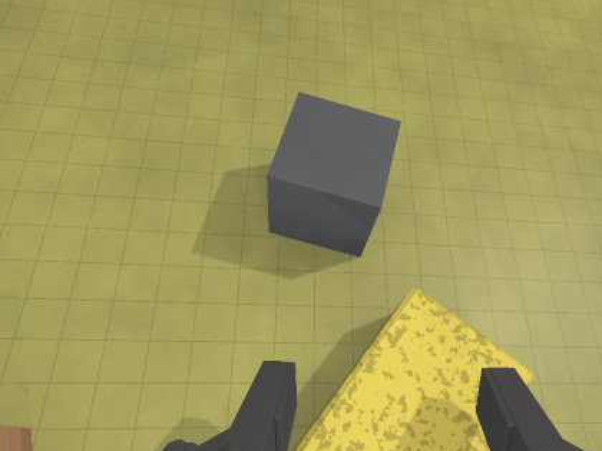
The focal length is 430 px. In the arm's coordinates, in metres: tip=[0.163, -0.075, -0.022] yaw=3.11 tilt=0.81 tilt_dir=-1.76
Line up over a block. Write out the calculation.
Block: pixel (330, 173)
Spot straight below the gripper: (380, 390)
Offset right in the image: about -0.024 m
Offset up in the image: about 0.081 m
Image right, in the arm's axes = (cos(yaw), sin(yaw)) = (cos(3.11), sin(3.11)) = (-1.000, 0.032)
Image up, in the arm's axes = (-sin(yaw), cos(yaw)) = (-0.032, -1.000)
Move = offset right * image right + offset up * image up = -0.024 * (-1.000, 0.032) + 0.081 * (-0.032, -1.000) = (0.021, -0.082) m
New position = tip + move = (0.163, -0.075) + (0.021, -0.082) = (0.184, -0.157) m
Distance to move = sqrt(0.021^2 + (-0.082)^2) = 0.085 m
Lined up already (within 0.02 m)? 0.085 >= 0.02, so no
